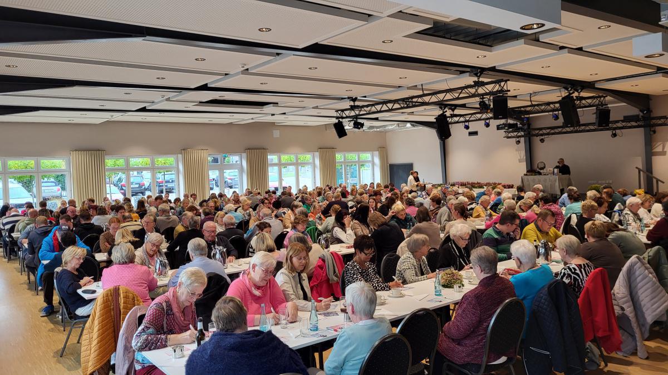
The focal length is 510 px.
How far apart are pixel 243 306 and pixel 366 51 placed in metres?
5.95

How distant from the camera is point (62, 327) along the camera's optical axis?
655cm

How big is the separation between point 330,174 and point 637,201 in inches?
579

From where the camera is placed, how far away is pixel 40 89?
858cm

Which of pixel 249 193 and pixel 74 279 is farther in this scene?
pixel 249 193

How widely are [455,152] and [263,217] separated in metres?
15.0

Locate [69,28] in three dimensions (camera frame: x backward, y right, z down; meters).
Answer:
(-5.65, -2.93, -1.77)

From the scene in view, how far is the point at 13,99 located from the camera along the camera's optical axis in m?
9.91

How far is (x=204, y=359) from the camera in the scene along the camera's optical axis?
254 cm

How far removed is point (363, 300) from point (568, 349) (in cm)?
174

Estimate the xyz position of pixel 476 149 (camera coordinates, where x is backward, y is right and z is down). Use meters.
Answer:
(-21.14, 5.89, -1.59)

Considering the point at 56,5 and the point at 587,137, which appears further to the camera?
the point at 587,137

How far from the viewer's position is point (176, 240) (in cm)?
712

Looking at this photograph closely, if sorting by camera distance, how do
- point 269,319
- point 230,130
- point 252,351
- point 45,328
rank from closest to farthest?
point 252,351
point 269,319
point 45,328
point 230,130

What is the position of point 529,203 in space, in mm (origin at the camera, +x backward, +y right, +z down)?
(-8617, 3305, 273)

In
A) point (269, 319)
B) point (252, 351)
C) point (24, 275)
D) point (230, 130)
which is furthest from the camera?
point (230, 130)

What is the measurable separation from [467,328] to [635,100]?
14318 millimetres

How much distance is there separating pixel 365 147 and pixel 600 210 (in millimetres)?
15527

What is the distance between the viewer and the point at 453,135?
2198 cm

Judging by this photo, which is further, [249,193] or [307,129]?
[307,129]

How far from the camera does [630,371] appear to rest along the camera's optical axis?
446cm

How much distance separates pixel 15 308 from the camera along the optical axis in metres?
7.56

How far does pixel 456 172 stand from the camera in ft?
71.9
